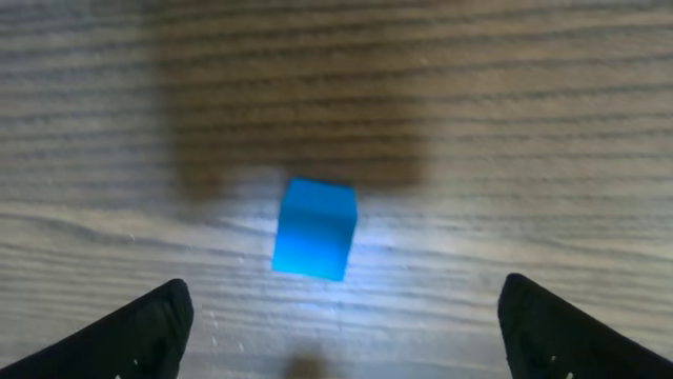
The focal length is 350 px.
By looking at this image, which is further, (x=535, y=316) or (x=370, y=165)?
(x=370, y=165)

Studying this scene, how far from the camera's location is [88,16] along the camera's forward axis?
0.118 metres

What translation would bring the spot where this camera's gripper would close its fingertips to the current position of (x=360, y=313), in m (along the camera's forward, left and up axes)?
(0.059, -0.011, -0.025)

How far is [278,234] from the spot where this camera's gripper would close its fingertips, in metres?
0.031

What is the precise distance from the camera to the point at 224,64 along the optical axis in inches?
4.84

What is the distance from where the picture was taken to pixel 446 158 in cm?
13.4

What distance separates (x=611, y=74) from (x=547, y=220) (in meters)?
0.059

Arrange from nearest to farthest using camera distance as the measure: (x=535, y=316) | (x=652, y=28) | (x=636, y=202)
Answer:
(x=535, y=316) < (x=652, y=28) < (x=636, y=202)

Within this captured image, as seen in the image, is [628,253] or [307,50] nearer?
[307,50]

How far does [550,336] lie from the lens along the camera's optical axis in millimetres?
69

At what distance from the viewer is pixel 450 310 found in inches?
6.21

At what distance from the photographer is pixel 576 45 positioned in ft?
0.395

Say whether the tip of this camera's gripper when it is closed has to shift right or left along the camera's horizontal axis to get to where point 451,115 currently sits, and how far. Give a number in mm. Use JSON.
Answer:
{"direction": "right", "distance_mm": 43}

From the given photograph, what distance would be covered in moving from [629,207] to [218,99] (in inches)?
6.71

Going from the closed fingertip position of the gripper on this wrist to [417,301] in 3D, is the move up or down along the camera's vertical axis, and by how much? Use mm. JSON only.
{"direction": "down", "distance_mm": 19}

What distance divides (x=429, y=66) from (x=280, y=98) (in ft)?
0.181

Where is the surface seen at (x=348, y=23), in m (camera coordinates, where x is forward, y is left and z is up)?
(0.118, -0.005, 0.058)

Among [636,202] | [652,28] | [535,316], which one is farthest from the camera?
[636,202]

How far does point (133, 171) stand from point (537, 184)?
0.162 metres

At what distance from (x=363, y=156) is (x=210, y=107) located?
6.0cm

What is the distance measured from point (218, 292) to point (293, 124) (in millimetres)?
84

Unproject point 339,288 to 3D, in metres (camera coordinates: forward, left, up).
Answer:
(0.154, -0.002, -0.043)

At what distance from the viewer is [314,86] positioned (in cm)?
12.5

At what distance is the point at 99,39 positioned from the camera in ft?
0.394

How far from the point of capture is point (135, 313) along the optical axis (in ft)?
0.252

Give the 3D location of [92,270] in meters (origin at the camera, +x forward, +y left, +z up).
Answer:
(0.152, 0.108, -0.034)

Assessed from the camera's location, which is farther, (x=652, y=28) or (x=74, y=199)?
(x=74, y=199)
